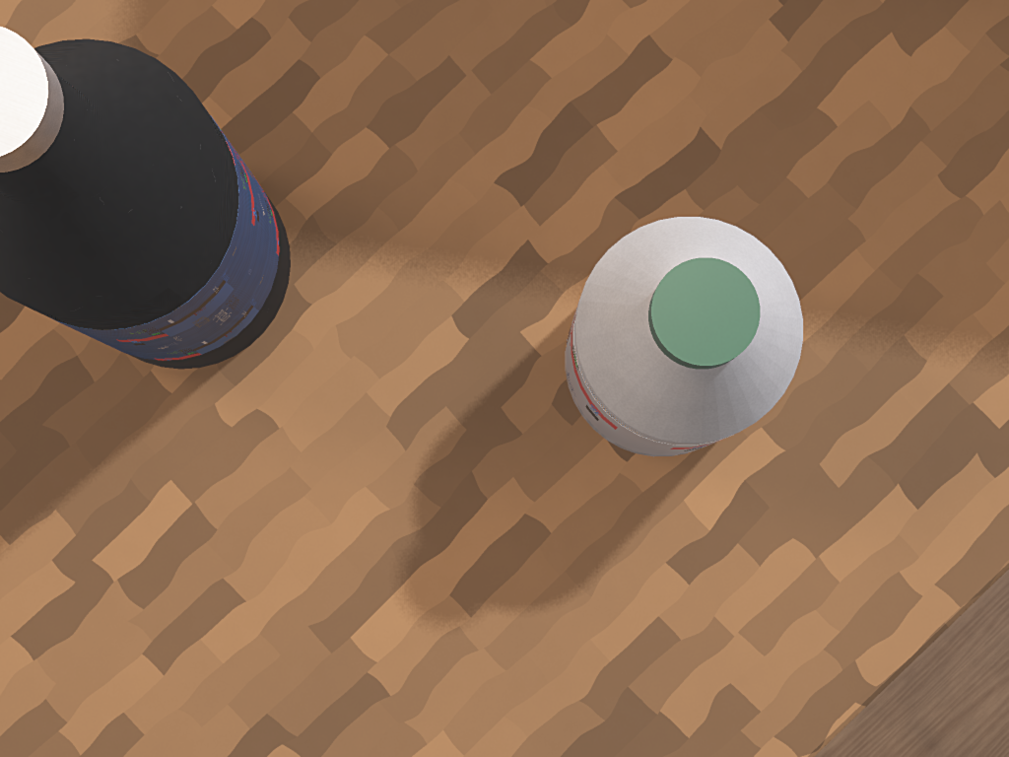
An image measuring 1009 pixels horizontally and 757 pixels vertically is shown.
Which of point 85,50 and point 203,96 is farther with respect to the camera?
point 203,96

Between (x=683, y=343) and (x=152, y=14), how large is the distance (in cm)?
28.0

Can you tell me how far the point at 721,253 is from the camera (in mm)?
629

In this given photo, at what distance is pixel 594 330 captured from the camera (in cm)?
64.0

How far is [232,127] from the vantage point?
2.540 ft

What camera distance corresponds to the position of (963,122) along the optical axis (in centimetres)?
77.4

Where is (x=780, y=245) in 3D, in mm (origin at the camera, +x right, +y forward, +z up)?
(98, 771, 47)

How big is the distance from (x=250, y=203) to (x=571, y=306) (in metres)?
0.158

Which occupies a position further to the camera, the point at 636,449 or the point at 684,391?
the point at 636,449

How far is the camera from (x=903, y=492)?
2.510ft

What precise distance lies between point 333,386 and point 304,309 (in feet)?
0.096

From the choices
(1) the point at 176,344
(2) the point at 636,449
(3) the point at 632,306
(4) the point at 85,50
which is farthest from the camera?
(2) the point at 636,449

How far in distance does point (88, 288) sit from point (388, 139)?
224 mm

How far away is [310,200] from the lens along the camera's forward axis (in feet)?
2.534

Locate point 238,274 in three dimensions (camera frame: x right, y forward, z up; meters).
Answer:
(-0.080, 0.657, 0.032)

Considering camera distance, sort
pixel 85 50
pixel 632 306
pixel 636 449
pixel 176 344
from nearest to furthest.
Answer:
pixel 85 50
pixel 632 306
pixel 176 344
pixel 636 449

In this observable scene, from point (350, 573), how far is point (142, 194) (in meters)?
0.244

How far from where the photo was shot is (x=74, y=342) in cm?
76.9

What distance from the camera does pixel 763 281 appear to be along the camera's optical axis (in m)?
0.632

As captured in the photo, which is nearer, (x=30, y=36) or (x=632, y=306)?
(x=632, y=306)

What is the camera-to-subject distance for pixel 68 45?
1.901ft

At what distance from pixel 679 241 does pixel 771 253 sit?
0.032 m

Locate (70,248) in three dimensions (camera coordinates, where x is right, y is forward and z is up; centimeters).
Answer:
(-11.0, 55.1, 3.3)
